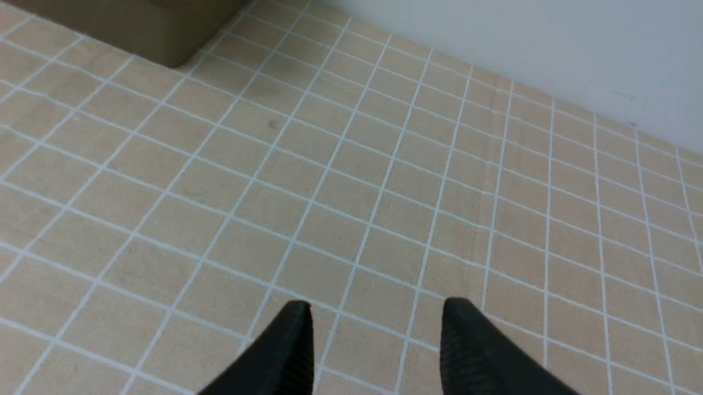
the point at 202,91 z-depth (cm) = 43.1
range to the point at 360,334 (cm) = 32.6
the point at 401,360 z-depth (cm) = 32.2
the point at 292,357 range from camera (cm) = 9.2
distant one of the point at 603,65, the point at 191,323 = point at 603,65
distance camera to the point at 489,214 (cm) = 42.4
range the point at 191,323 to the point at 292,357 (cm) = 23.5
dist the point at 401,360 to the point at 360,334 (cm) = 3.1
